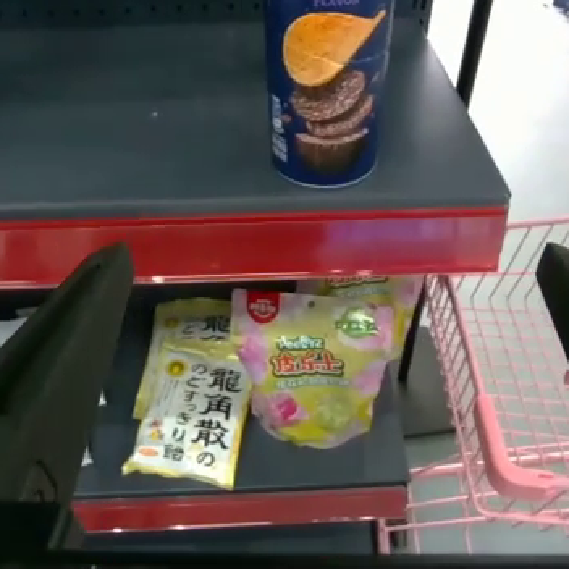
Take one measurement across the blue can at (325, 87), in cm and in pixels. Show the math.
True span: about 5.9 cm
Opposite edges: (269, 87), (382, 87)
Apparent span = 382 - 269 = 113 px
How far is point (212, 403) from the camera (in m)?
0.652
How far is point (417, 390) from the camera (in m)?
1.206
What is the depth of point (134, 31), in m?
0.512
